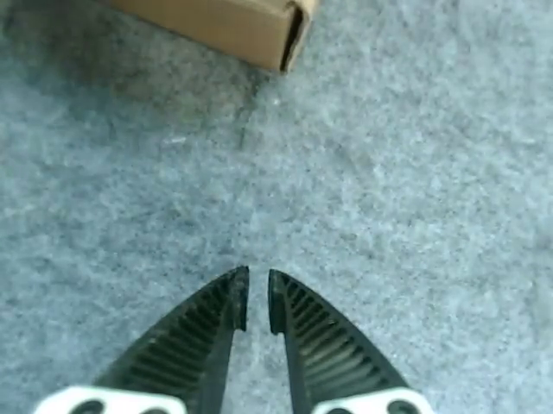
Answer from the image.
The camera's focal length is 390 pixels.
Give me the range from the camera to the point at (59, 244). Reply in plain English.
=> Its depth is about 121 mm.
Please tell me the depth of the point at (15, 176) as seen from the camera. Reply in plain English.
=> Its depth is about 122 mm.
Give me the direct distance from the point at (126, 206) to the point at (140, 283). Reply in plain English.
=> 25 mm or so.
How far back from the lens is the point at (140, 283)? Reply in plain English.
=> Looks like 123 mm.
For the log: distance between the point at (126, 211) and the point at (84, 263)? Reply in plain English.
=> Estimated: 20 mm.
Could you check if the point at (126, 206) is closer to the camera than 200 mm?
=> yes
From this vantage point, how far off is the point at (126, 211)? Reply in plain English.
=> Around 124 mm.
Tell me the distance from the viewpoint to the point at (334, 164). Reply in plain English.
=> About 133 mm from the camera.
